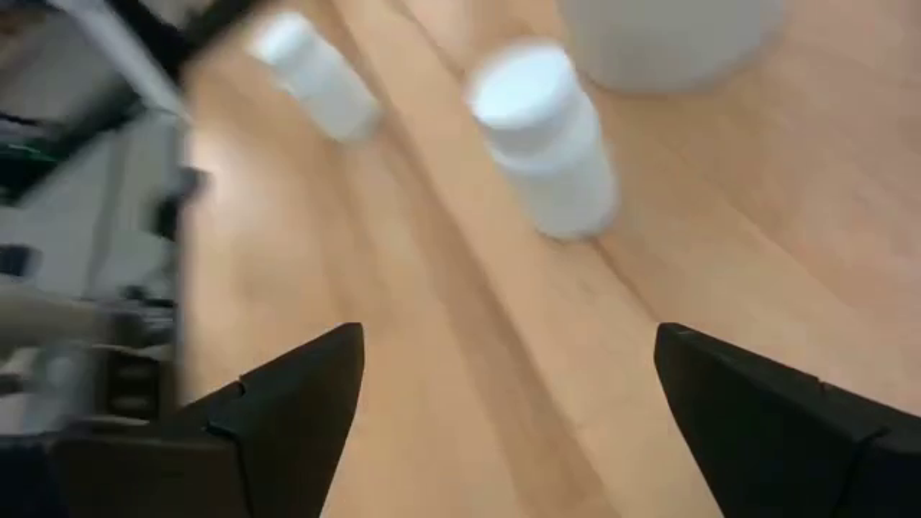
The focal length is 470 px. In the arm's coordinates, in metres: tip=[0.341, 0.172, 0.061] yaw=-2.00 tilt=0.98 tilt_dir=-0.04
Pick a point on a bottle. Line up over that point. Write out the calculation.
Bottle: at (528, 101)
Where the gripper would land: (588, 402)
Offset right in the picture ~ 0.011 m (as if seen from straight overhead; perspective puts the point's pixel left of the landing spot)
Offset up in the picture ~ 0.075 m
Picture right, in the arm's axes = (cos(yaw), sin(yaw)) = (cos(-2.00), sin(-2.00)) = (-0.416, -0.909)
Picture up, in the arm's axes = (-sin(yaw), cos(yaw)) = (0.909, -0.416)
Move = offset right * picture right + offset up * picture up = 0.011 * (-0.416, -0.909) + 0.075 * (0.909, -0.416) = (0.064, -0.041) m
New position = tip + move = (0.341, 0.172) + (0.064, -0.041) = (0.405, 0.131) m
Length of the move = sqrt(0.064**2 + (-0.041)**2) = 0.076 m
Already lined up (within 0.02 m)? 0.076 >= 0.02, so no
